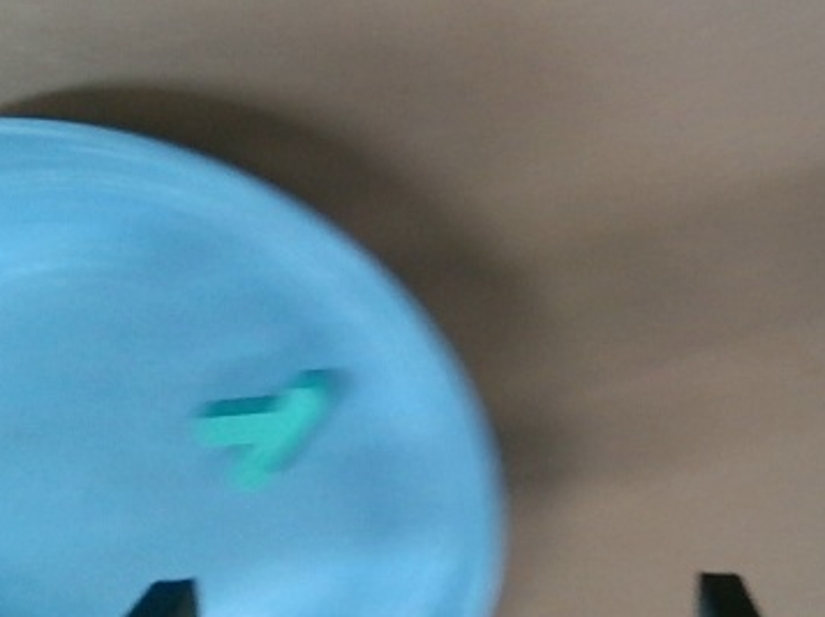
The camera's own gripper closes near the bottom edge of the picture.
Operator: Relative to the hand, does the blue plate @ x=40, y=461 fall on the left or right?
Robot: left
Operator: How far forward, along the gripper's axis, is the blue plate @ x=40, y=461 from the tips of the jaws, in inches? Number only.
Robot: 2.5
